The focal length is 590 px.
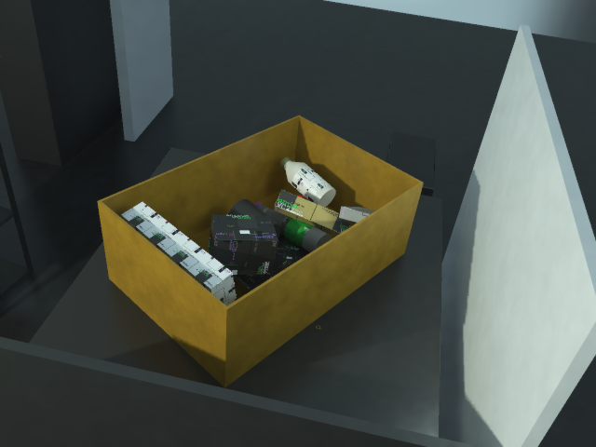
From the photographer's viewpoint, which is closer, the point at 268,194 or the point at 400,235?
the point at 400,235

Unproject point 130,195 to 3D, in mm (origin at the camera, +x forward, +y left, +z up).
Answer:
(1259, 356, 60)

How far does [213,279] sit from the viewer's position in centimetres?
109.5

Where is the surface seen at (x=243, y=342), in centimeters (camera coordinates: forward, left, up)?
(110.8, 10.2, -22.3)

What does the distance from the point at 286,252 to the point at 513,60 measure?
0.704 metres

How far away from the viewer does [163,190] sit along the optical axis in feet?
4.344

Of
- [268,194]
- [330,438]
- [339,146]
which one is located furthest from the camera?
[268,194]

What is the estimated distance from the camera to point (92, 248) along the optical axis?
259.6 cm

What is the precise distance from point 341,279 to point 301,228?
0.188 metres

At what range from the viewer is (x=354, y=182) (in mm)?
1519

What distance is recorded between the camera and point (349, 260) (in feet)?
4.197

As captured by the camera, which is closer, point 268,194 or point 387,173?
point 387,173

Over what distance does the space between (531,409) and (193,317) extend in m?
0.604

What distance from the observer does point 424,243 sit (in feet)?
5.068

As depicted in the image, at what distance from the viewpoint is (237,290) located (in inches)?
53.07

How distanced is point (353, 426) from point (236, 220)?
514mm

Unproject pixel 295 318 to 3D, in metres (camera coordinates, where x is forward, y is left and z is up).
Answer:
(1.225, 0.005, -0.198)

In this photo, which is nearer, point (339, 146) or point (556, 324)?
point (556, 324)

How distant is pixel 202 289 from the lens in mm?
1040

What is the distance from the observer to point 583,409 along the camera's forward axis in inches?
85.11

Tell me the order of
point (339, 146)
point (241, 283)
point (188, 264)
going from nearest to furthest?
1. point (188, 264)
2. point (241, 283)
3. point (339, 146)

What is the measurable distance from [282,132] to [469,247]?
55.9 cm

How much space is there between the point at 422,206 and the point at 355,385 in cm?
66.5
